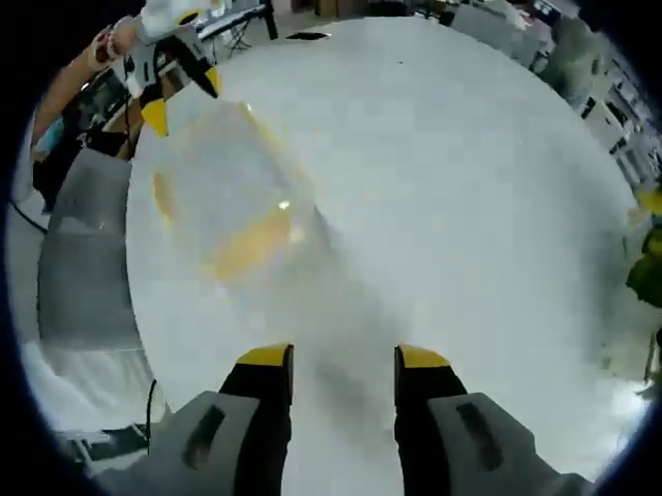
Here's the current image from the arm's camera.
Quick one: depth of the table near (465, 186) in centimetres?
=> 19.8 cm
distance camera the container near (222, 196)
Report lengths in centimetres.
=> 22.3 cm
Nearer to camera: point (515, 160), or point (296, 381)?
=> point (296, 381)
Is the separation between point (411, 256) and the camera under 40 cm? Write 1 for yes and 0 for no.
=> 1
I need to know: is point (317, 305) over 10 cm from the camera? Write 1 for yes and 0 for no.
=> 1
